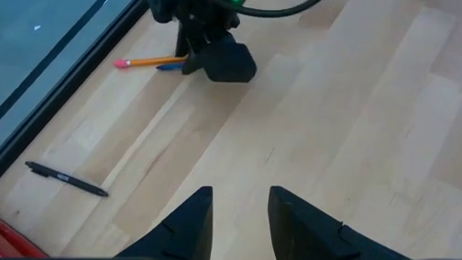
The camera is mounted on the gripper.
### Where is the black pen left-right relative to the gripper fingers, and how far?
left: 0.253 metres

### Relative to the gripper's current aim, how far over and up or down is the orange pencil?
left: 0.156 metres; up: 0.028 metres

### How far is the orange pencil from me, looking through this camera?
about 0.468 metres

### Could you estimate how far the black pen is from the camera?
about 0.417 metres

